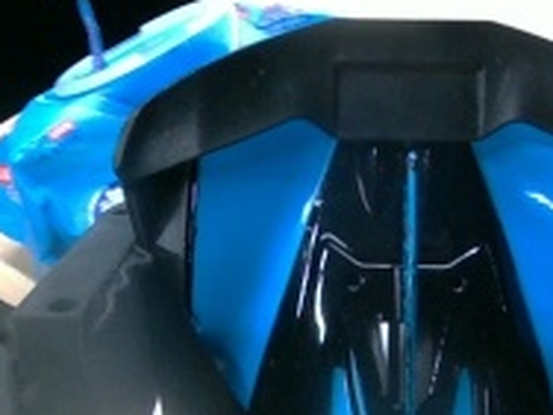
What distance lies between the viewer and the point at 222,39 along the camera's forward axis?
32.6 centimetres

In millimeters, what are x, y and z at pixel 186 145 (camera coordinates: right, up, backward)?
(-10, 7, -74)

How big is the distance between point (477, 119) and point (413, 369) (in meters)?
0.031

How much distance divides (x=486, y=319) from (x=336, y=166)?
0.026 meters

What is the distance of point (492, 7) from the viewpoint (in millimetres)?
420

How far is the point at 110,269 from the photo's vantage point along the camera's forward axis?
7.7cm

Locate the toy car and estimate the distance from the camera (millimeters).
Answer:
[410, 269], 76 millimeters

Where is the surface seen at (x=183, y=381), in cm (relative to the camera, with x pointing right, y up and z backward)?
(-1.1, -2.1, -7.8)

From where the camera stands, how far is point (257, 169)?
0.075 meters

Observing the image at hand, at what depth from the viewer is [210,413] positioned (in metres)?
0.077

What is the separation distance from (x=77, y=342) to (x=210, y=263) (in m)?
0.017

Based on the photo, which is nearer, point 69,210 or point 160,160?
point 160,160

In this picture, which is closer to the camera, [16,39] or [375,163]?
[375,163]

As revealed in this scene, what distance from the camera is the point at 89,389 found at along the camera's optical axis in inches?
2.79

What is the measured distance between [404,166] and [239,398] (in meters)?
0.034

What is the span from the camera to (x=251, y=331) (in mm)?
76

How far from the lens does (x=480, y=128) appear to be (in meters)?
0.069

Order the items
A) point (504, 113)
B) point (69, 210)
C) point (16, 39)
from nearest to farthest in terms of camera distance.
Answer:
point (504, 113) < point (69, 210) < point (16, 39)
